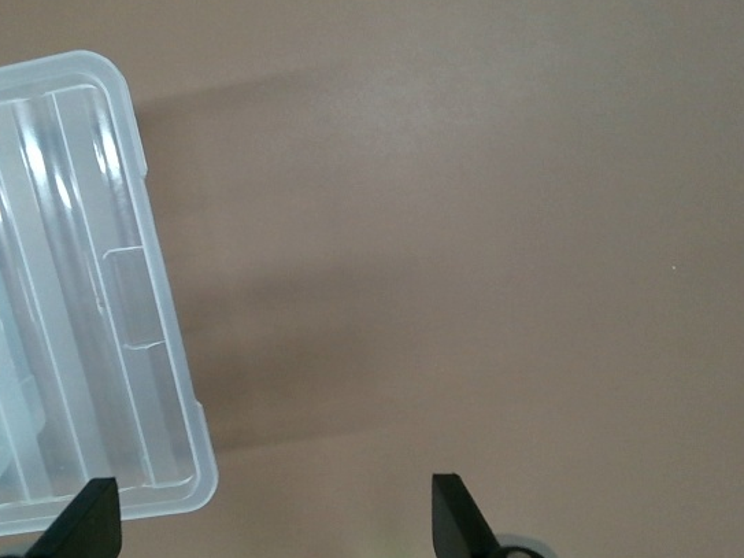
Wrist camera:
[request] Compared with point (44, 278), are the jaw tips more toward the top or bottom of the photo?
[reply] The jaw tips are nearer the bottom of the photo than point (44, 278).
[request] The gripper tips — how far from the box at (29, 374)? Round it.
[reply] 40 cm in a straight line.
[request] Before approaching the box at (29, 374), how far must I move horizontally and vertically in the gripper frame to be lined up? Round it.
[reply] You'd move 24 cm to the left and 5 cm down.
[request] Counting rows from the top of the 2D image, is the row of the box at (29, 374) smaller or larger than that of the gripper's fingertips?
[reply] The row number is smaller for the box at (29, 374).
